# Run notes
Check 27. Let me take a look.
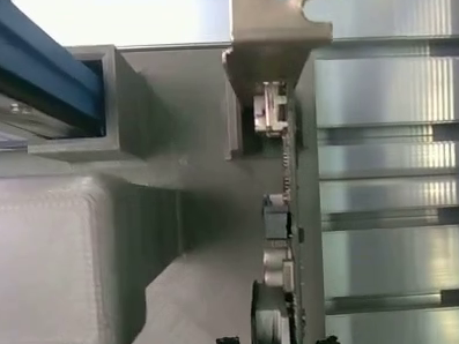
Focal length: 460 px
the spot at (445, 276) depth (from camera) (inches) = 8.1
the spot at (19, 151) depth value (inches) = 8.0
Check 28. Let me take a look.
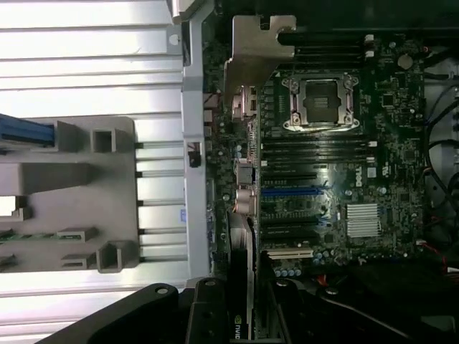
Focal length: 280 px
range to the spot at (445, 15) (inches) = 13.0
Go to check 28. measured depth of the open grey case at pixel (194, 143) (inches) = 8.7
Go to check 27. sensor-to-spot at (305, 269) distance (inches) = 8.0
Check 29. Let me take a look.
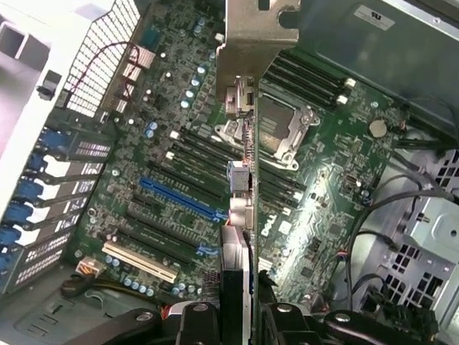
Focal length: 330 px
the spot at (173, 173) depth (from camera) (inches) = 14.2
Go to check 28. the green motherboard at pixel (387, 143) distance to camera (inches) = 14.7
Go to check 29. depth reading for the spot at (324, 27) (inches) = 12.2
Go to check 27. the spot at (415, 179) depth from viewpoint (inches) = 8.2
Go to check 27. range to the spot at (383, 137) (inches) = 8.2
